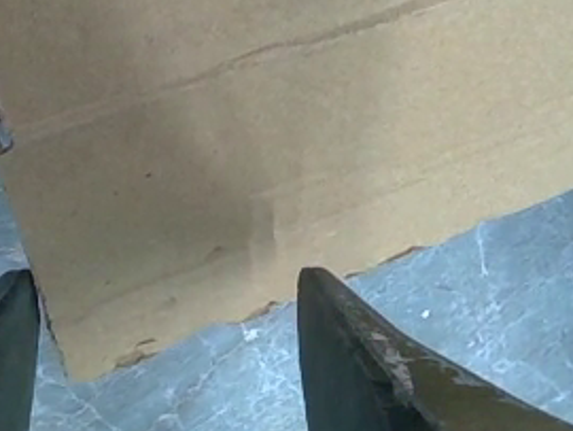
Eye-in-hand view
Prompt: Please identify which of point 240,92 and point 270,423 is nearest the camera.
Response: Pretty sure it's point 240,92.

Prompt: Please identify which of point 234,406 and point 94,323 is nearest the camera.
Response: Pretty sure it's point 94,323.

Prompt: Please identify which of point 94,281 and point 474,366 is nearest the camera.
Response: Pretty sure it's point 94,281.

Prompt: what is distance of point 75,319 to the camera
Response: 12.8 centimetres or so.

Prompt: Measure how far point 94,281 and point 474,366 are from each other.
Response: Estimated: 19.8 centimetres.

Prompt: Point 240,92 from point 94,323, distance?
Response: It's about 4.4 centimetres.

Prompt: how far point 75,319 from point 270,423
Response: Somewhere around 14.9 centimetres.

